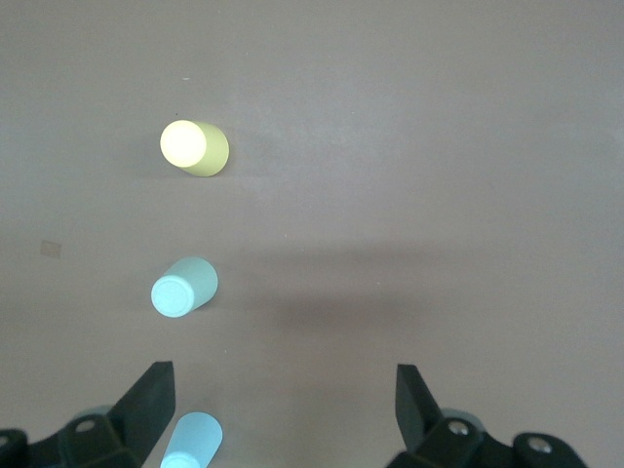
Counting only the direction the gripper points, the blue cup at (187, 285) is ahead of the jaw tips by 31.7 centimetres.
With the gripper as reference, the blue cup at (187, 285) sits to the left.
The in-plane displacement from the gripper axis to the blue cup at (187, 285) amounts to 14.8 centimetres left and 4.1 centimetres down.
